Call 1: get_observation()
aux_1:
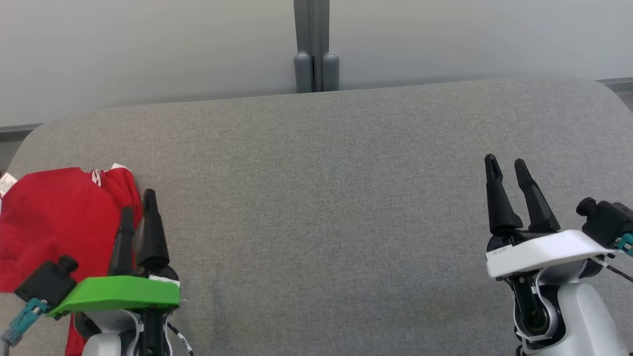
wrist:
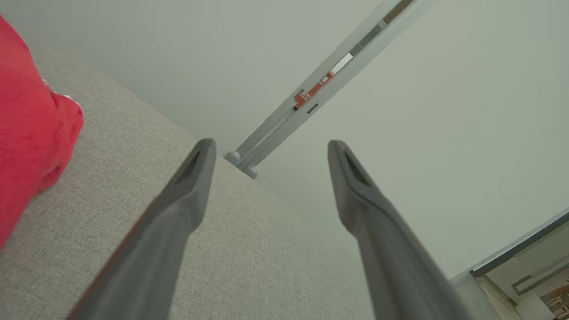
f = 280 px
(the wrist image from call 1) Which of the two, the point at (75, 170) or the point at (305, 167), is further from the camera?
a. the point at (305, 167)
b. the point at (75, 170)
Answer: a
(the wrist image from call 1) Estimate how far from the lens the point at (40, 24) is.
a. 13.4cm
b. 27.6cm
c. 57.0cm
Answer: c
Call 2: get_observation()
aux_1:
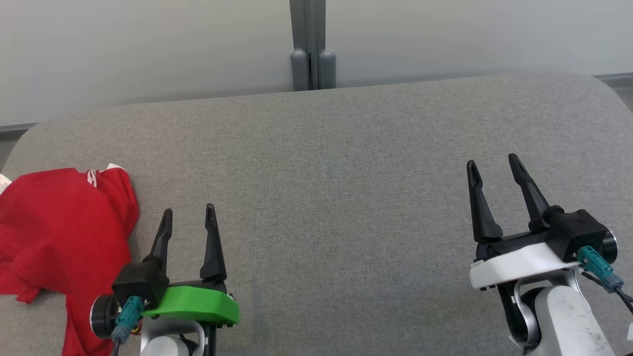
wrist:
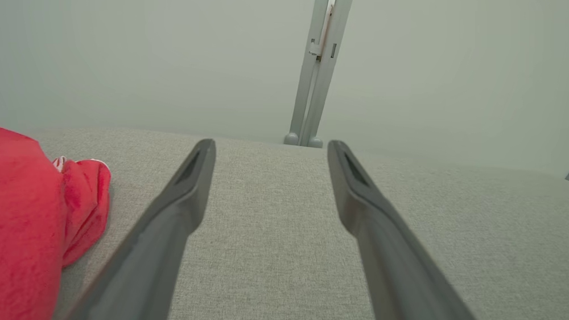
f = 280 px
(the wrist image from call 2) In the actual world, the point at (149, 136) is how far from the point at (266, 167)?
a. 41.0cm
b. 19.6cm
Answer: b
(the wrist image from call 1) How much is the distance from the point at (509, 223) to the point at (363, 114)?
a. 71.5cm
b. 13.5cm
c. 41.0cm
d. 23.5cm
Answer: a
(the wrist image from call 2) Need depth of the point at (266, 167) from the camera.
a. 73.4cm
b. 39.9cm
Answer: b
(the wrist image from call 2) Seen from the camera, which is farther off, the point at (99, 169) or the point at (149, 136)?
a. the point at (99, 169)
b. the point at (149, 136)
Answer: b
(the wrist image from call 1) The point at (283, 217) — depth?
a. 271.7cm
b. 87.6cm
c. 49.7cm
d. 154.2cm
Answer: c
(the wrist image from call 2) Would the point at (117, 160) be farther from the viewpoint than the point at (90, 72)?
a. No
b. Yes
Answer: a
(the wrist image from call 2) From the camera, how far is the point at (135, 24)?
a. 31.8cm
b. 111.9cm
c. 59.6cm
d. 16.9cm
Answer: c
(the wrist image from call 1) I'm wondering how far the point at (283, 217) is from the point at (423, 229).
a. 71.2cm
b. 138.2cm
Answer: a
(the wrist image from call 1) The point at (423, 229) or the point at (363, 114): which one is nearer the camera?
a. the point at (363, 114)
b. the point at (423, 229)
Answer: a
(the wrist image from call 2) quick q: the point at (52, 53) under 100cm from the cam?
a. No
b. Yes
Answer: b
